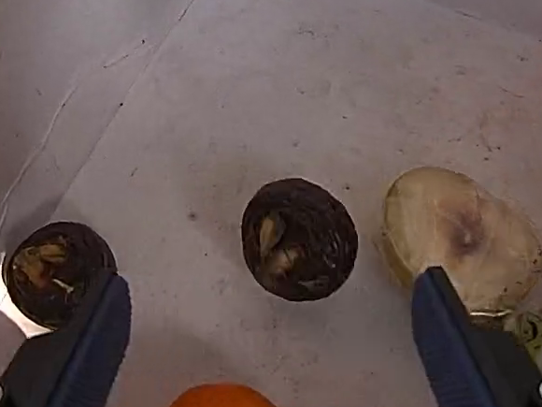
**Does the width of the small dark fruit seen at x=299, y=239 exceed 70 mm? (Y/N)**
N

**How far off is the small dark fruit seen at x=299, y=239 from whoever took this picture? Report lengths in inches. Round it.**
7

